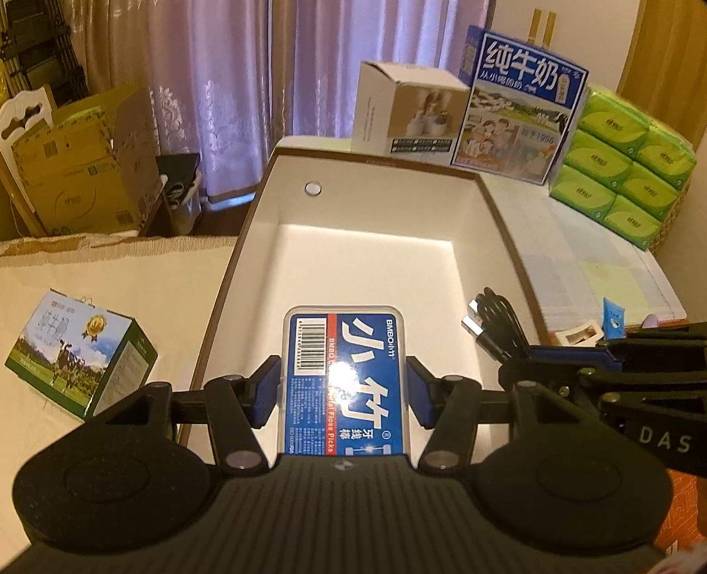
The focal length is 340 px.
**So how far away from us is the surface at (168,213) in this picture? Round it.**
roughly 1.18 meters

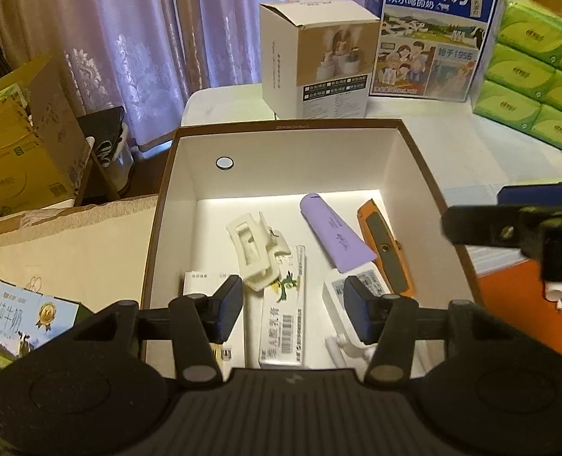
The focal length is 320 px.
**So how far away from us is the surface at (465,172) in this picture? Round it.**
roughly 0.44 meters

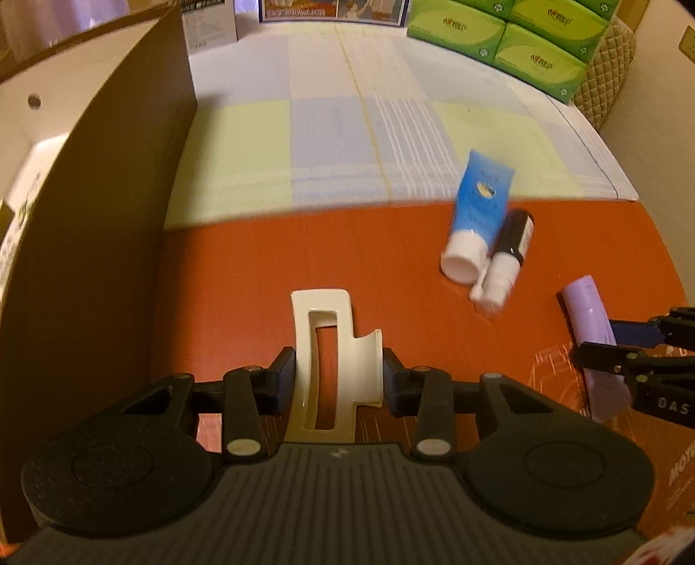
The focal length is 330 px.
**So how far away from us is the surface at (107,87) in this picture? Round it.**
roughly 0.11 meters

